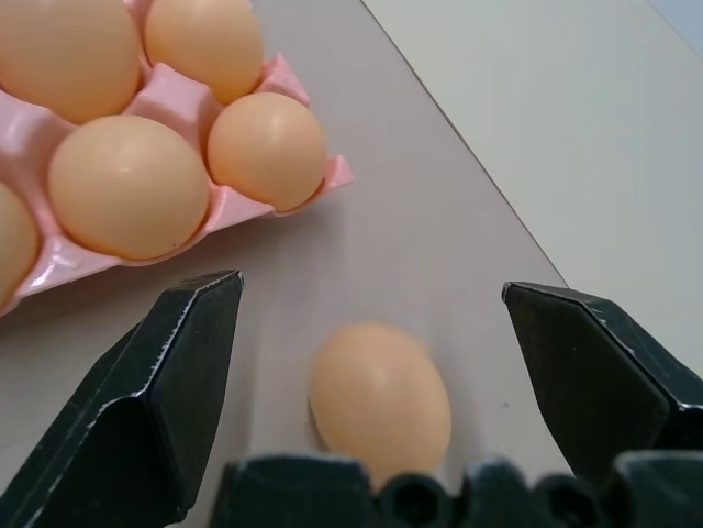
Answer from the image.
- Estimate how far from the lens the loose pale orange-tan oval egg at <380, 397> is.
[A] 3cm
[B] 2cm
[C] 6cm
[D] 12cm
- D
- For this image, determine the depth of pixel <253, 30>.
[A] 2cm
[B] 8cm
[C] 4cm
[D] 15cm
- D
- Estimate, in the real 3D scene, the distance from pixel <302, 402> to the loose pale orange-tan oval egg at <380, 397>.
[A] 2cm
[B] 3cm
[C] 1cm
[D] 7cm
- B
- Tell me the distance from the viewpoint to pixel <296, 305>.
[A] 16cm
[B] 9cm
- A
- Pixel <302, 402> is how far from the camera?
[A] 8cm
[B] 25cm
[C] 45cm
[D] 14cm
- D
